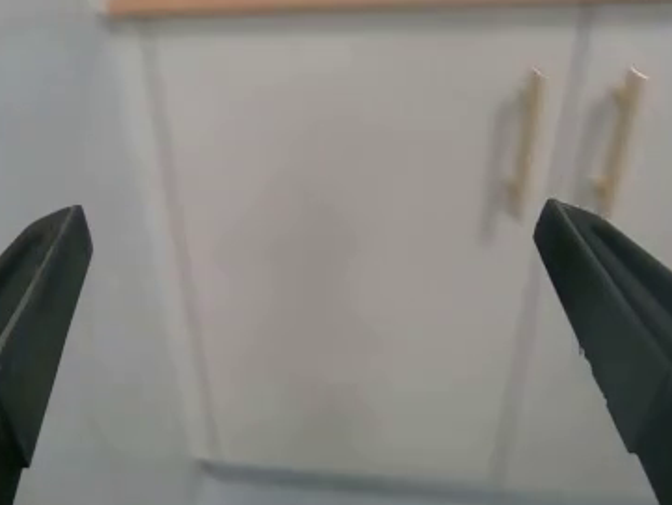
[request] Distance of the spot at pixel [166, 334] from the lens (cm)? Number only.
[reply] 74.7
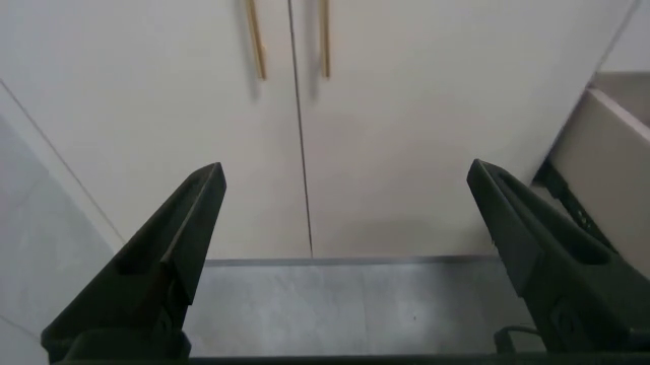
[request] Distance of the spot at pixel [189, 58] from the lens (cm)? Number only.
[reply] 41.0
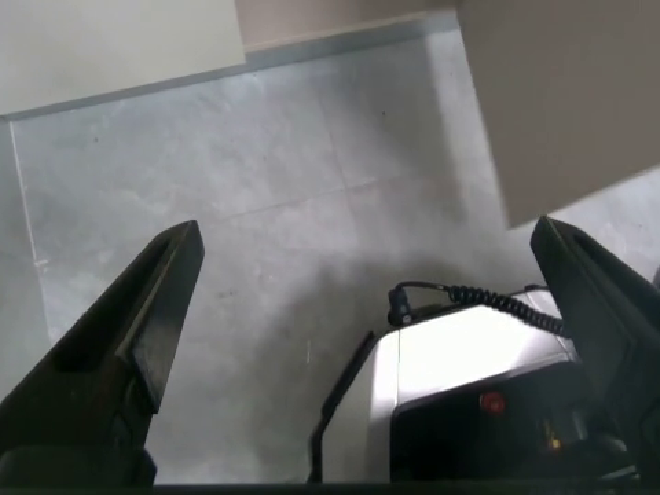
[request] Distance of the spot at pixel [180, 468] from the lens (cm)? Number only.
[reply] 72.9
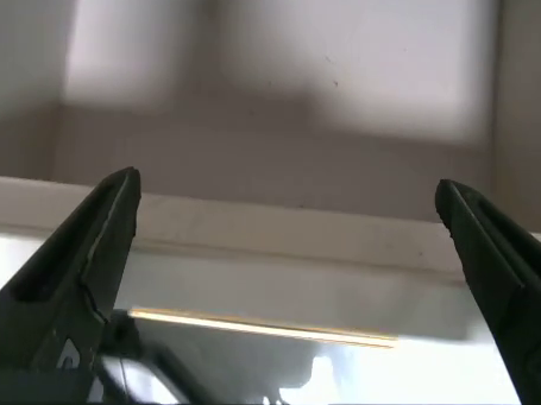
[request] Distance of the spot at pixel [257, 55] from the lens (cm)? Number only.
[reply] 29.6
